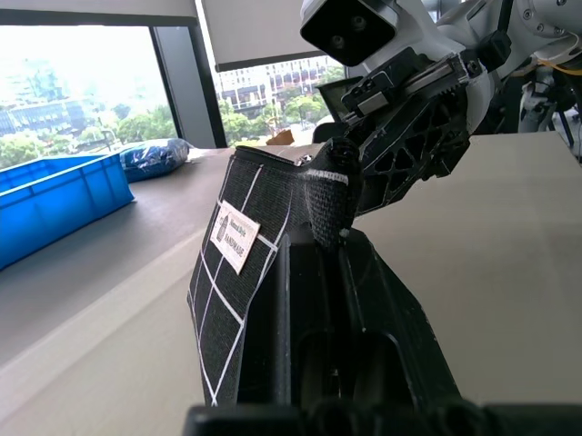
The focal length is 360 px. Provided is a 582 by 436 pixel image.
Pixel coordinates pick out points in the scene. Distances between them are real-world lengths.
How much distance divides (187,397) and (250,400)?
160 millimetres

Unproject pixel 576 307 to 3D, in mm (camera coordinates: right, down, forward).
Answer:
(169, 51, 206)

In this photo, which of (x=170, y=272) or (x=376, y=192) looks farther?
(x=170, y=272)

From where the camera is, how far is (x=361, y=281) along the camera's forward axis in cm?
6.9

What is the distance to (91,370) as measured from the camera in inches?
9.07

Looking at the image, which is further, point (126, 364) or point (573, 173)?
point (573, 173)

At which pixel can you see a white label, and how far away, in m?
(235, 236), 0.166 m

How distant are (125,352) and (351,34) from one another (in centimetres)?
24.2

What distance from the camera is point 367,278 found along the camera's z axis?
0.228ft

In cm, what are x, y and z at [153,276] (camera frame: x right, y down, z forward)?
(-12.6, 5.2, 33.2)

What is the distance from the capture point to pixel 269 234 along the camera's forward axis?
140 millimetres

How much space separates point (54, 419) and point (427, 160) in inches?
9.52

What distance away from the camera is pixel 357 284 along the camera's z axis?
68mm

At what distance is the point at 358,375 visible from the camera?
0.212ft

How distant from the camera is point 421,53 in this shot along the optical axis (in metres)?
0.184

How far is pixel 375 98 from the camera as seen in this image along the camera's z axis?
17.1cm

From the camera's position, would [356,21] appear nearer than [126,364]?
Yes

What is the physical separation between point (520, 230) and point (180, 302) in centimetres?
28.6
